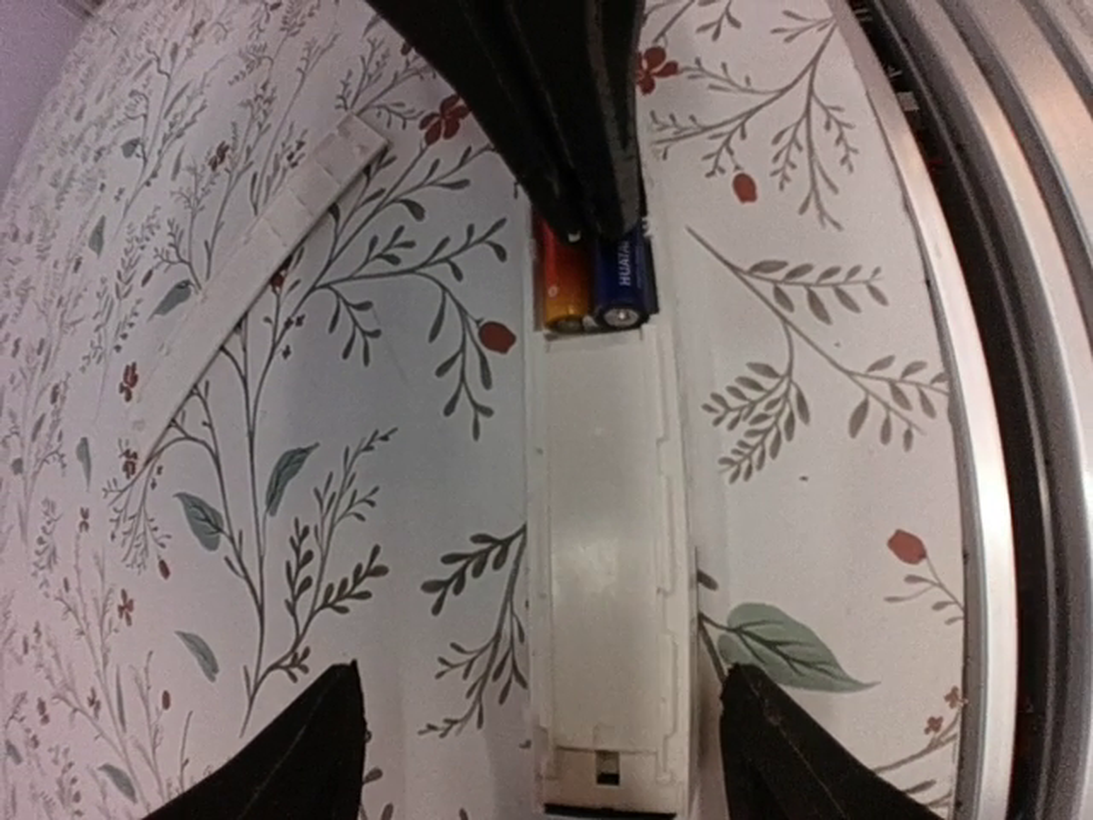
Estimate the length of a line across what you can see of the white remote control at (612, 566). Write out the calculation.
True size ≈ 2.7 cm
Edges: (539, 567), (692, 565)
Size in pixels = √((692 - 539)² + (567 - 565)²) = 153 px
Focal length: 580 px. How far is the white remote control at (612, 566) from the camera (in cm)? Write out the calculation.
Distance = focal length · true size / size in pixels = 580 · 2.7 / 153 = 10.2 cm
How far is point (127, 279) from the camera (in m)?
0.223
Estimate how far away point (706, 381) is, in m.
0.120
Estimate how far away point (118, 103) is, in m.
0.300
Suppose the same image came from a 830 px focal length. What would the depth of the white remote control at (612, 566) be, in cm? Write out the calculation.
Distance = focal length · true size / size in pixels = 830 · 2.7 / 153 = 14.6 cm
